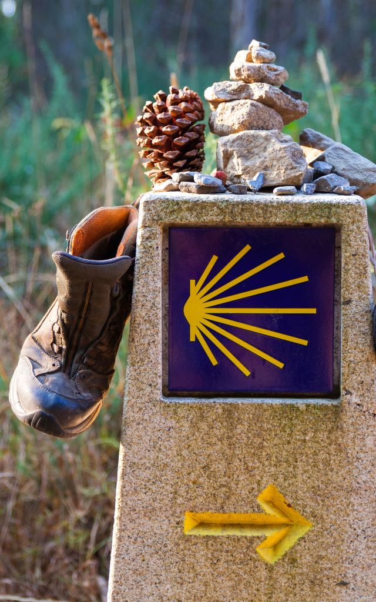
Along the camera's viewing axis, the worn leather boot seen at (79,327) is 42.6 inches out.
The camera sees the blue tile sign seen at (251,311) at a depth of 43.3 inches.
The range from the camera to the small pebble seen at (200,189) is 43.4 inches.
